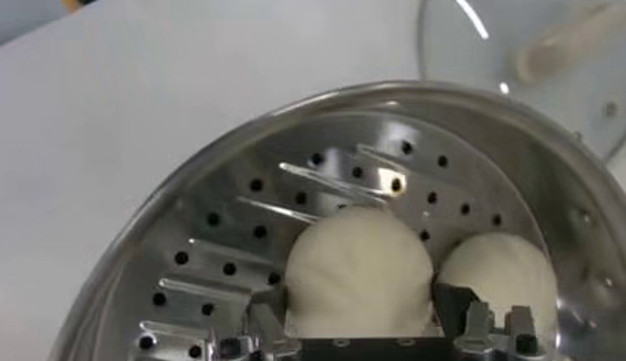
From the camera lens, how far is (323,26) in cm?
40.2

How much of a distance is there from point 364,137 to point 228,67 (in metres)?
0.176

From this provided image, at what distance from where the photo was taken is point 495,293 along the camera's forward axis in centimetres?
23.2

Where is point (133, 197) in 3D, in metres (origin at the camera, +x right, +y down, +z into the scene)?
(-0.142, 0.014, 0.367)

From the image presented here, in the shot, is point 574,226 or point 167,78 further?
point 167,78

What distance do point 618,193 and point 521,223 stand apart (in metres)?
0.077

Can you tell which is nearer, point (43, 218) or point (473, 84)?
point (43, 218)

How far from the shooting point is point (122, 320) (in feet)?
0.733

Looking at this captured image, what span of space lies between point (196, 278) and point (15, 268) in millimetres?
201

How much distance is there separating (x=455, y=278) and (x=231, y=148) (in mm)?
149

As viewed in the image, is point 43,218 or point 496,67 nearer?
point 43,218

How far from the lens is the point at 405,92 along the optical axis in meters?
0.184

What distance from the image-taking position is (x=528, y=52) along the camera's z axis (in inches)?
17.38

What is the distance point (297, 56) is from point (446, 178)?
0.629 ft

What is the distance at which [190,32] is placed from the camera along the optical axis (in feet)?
1.235

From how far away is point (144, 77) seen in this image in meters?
0.368

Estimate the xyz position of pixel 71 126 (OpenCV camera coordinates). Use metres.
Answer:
(-0.184, -0.041, 0.356)

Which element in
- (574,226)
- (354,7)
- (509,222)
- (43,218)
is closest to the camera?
(574,226)

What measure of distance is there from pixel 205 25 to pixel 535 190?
0.284 metres

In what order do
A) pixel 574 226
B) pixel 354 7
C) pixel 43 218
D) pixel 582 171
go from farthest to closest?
pixel 354 7 > pixel 43 218 > pixel 574 226 > pixel 582 171

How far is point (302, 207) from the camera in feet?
0.816

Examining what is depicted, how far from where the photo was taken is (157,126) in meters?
0.370

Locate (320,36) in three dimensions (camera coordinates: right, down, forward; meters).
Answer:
(0.007, -0.127, 0.402)
